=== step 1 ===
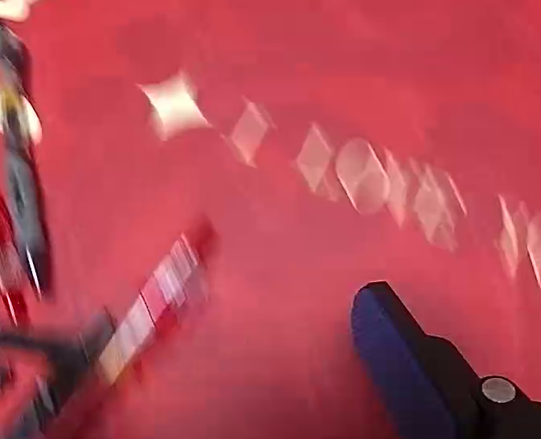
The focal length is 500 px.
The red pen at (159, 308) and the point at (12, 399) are 6 cm apart.
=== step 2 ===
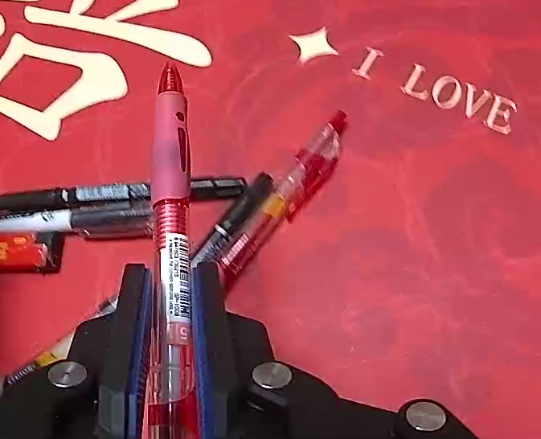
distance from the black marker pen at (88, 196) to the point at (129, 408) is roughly 17 cm
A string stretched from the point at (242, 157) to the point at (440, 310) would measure 11 cm.
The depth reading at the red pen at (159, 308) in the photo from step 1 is 16 cm.
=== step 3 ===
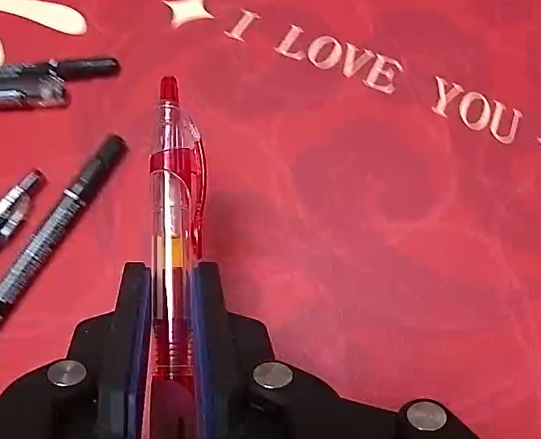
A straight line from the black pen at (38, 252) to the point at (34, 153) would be 5 cm long.
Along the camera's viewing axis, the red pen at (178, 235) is 13 cm out.
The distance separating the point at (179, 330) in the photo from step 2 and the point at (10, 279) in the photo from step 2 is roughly 15 cm.
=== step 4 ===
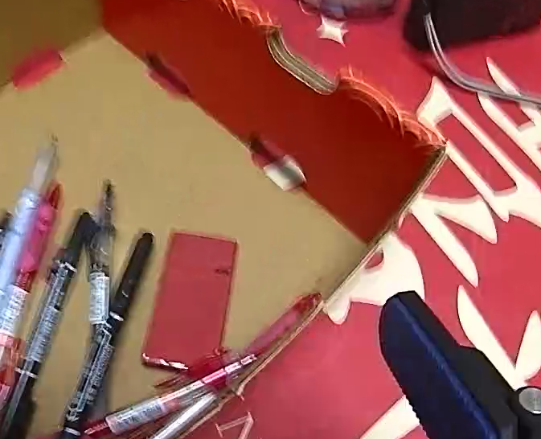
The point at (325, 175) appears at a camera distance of 25 cm.
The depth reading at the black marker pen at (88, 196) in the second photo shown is 22 cm.
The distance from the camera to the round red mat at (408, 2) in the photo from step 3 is 23 cm.
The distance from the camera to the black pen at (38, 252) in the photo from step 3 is 18 cm.
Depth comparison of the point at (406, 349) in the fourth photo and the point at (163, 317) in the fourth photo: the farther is the point at (163, 317) in the fourth photo.
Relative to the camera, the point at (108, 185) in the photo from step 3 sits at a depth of 20 cm.
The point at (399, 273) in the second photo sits 19 cm from the camera.
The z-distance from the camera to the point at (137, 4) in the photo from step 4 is 27 cm.
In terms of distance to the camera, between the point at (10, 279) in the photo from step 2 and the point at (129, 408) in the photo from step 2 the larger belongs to the point at (10, 279) in the photo from step 2.
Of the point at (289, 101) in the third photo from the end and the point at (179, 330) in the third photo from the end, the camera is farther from the point at (289, 101) in the third photo from the end.
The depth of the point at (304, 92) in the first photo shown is 18 cm.
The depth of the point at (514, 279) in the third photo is 17 cm.
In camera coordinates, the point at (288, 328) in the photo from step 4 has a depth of 23 cm.
